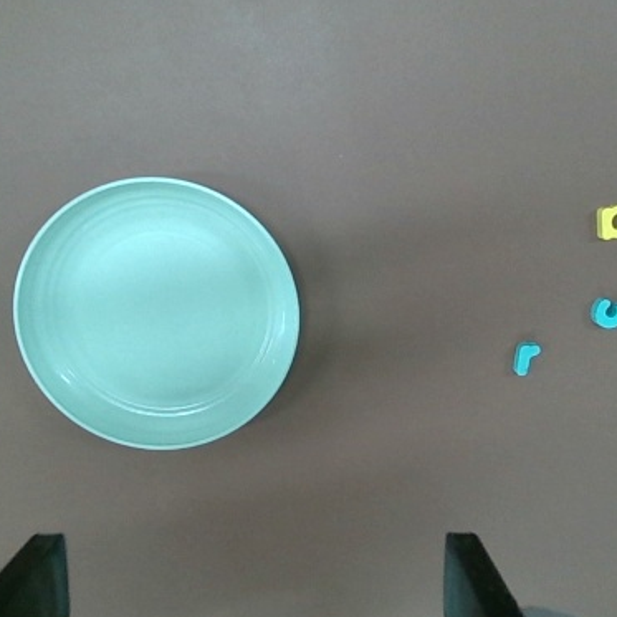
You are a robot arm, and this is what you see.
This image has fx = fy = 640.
<question>How far is the green plate at column 159, row 313 from the fingertips, broken down into sideways, up-down and forward-back?
[A] right: 9.1cm, down: 2.9cm, forward: 30.6cm
[B] left: 9.1cm, up: 2.9cm, forward: 30.6cm
[C] left: 9.1cm, down: 2.9cm, forward: 30.6cm
[D] right: 9.1cm, up: 2.9cm, forward: 30.6cm</question>
<answer>B</answer>
